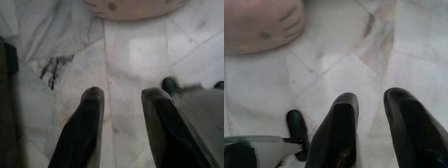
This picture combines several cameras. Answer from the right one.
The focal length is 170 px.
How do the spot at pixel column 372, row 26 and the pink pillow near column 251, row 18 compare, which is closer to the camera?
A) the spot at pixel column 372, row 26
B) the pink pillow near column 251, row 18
B
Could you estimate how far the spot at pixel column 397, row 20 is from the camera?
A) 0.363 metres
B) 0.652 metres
B
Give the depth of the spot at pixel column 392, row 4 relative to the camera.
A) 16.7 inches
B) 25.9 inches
B
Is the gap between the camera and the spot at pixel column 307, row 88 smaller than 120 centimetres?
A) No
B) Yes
B
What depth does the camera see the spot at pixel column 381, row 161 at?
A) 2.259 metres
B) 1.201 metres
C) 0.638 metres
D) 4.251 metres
C
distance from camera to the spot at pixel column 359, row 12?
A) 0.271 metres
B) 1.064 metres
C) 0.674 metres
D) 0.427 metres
C
